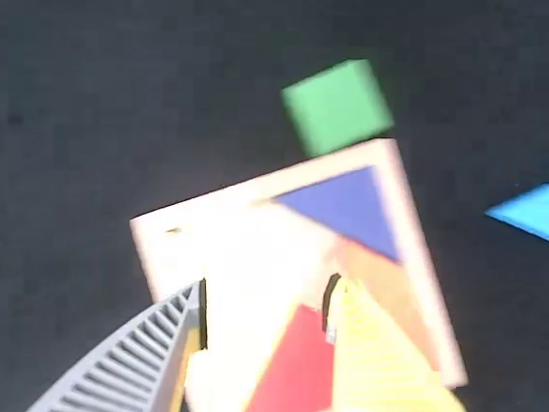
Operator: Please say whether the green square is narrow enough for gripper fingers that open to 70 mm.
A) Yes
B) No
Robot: A
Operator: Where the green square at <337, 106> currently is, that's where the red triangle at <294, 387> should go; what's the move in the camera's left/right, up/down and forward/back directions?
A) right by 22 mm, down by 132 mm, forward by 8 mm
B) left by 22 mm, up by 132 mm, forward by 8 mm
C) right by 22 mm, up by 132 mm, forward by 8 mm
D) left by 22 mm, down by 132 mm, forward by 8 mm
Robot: C
